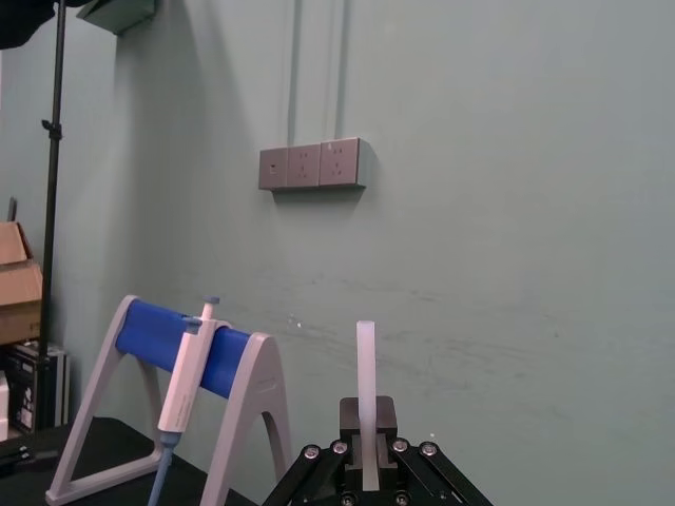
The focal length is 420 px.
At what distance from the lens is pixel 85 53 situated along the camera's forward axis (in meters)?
1.515

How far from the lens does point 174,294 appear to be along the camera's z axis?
3.786ft

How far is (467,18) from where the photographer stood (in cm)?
68.2

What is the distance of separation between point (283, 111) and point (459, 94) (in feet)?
1.327

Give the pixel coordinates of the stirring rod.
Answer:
(366,364)

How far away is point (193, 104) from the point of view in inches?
44.06

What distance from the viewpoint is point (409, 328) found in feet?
2.406

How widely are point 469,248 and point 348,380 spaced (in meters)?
0.346

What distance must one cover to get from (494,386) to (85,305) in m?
1.425

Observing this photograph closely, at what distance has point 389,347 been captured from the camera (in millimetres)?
757

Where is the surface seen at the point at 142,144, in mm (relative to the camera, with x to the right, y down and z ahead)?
(-610, -353, 1267)

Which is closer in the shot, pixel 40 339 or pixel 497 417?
pixel 497 417

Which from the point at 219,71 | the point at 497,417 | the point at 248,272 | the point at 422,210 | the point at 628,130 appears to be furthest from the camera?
the point at 219,71

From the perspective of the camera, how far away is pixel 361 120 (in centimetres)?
80.2

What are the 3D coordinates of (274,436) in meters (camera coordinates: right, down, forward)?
(-0.074, 0.195, 0.454)

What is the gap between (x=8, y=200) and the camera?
1.992 m

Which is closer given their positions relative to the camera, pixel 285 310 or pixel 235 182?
pixel 285 310

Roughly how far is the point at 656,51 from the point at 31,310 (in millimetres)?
1924
